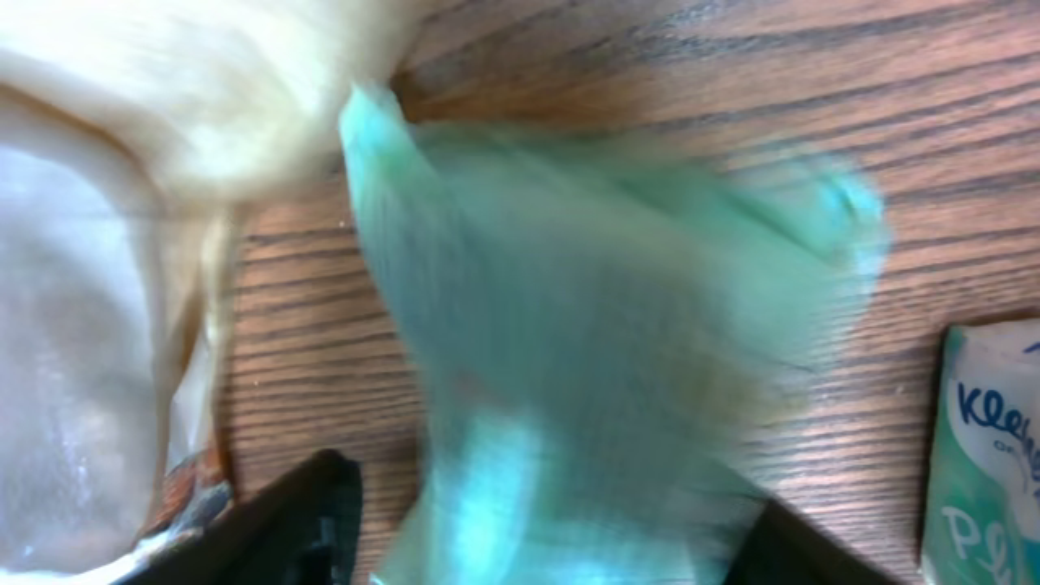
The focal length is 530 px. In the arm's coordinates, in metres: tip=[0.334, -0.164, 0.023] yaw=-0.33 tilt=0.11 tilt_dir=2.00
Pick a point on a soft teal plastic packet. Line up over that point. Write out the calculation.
Soft teal plastic packet: at (600, 325)
Going straight down, the gripper lands at: (526, 400)
Offset right in the image: about 0.016 m
Offset up in the image: about 0.019 m
Image right, in the arm's axes = (cos(yaw), sin(yaw)) = (cos(-0.33), sin(-0.33)) = (0.946, -0.324)
Image up, in the arm's axes = (-sin(yaw), cos(yaw)) = (0.324, 0.946)
Move = offset right * image right + offset up * image up = 0.016 * (0.946, -0.324) + 0.019 * (0.324, 0.946) = (0.021, 0.013) m
Target = tip + move = (0.334, -0.164) + (0.021, 0.013) = (0.355, -0.151) m
Length of the move = sqrt(0.021^2 + 0.013^2) = 0.025 m
Lined up before moving (within 0.02 m)? 0.025 >= 0.02, so no
